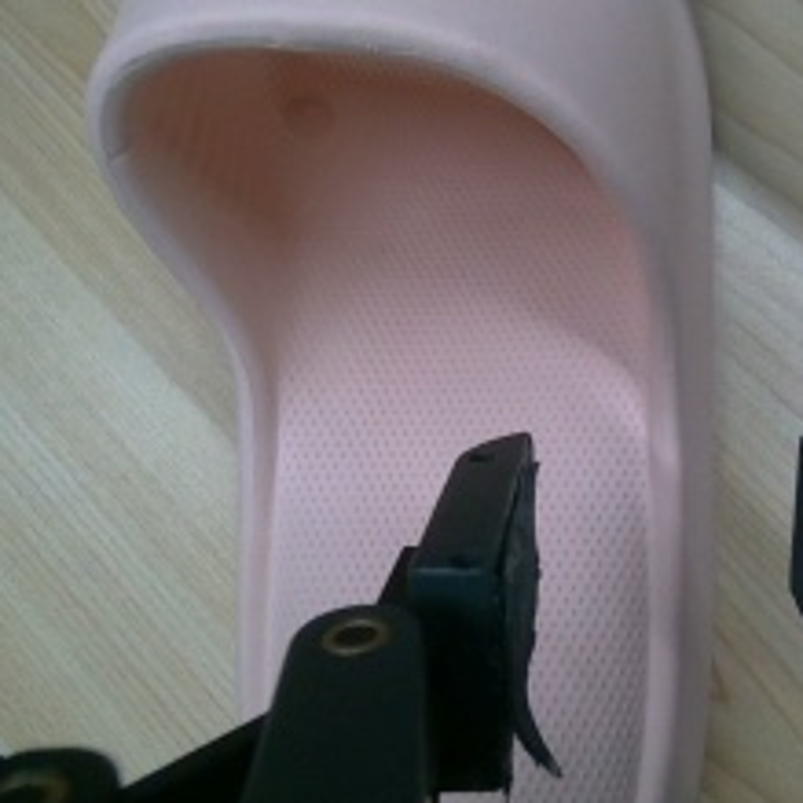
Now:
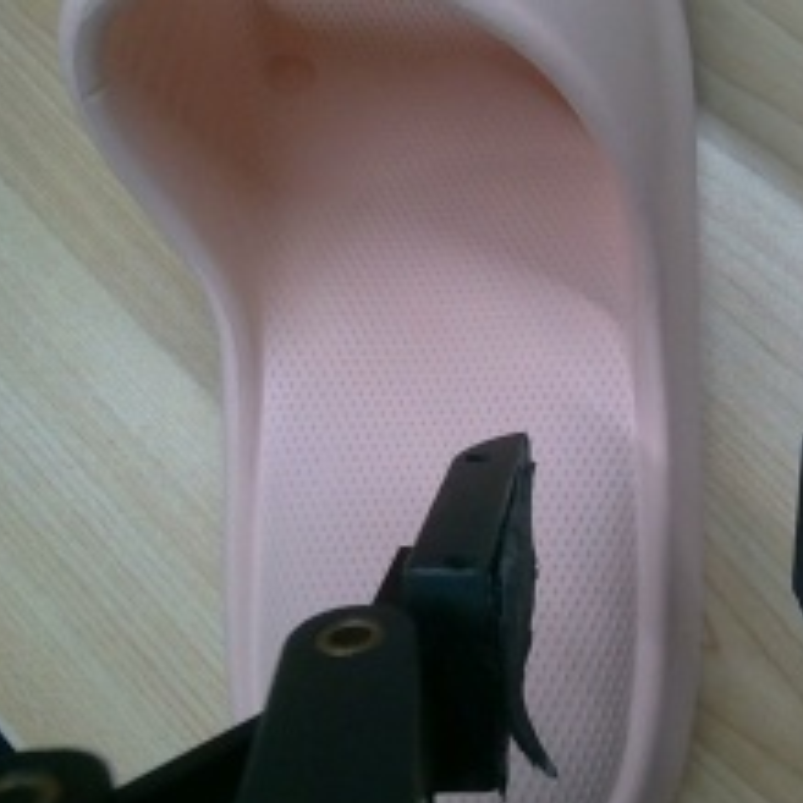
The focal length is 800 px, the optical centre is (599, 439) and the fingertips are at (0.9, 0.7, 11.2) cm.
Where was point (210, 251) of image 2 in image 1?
[227, 298]
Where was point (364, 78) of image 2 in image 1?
[382, 123]
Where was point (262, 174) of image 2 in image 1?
[279, 219]
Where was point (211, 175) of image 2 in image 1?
[230, 225]
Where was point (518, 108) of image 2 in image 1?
[534, 160]
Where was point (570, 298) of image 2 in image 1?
[583, 347]
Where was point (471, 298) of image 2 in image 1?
[486, 343]
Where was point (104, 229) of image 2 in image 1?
[120, 262]
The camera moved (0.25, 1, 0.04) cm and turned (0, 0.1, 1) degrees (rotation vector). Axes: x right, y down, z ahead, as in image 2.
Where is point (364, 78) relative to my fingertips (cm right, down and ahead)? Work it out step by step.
Same point in image 1: (382, 123)
Lens distortion: small
Without the rotation = (382, 123) rotated by (0, -0.1, -1) degrees = (375, 127)
Disparity in y = 127 − 78 = 49 px
Pixels from centre = 127 − 439 = -312 px
Depth = (focal length × move down − pixels from centre × move ahead) / disparity = (800 × 1 − (-312) × 0.04) / 49 = (800 − (-12.48)) / 49 = 812.48 / 49 = 16.6 cm
Right of the camera = (x − centre x) × depth / focal length = (364 − 599) × 16.6 / 800 = -4.9 cm
Down from the camera = (y − centre y) × depth / focal length = (78 − 439) × 16.6 / 800 = -7.5 cm
Offset = (right, down, depth) − fingertips = (-4.9, -7.5, 16.6) − (0.9, 0.7, 11.2) = (-5.8, -8.2, 5.4) cm
Would closing now pinch that exact spot? no
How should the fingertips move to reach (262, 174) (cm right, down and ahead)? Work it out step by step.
Same point in image 1: (279, 219)
Lens distortion: small
Without the rotation = (279, 219) rotated by (0, -0.1, -1) degrees = (274, 224)
Disparity in y = 224 − 174 = 50 px
Pixels from centre = 224 − 439 = -215 px
Depth = (focal length × move down − pixels from centre × move ahead) / disparity = (800 × 1 − (-215) × 0.04) / 50 = (800 − (-8.6)) / 50 = 808.6 / 50 = 16.2 cm
Right of the camera = (x − centre x) × depth / focal length = (262 − 599) × 16.2 / 800 = -6.8 cm
Down from the camera = (y − centre y) × depth / focal length = (174 − 439) × 16.2 / 800 = -5.4 cm
Offset = (right, down, depth) − fingertips = (-6.8, -5.4, 16.2) − (0.9, 0.7, 11.2) = (-7.7, -6.1, 5.0) cm
Would closing now pinch that exact spot? no
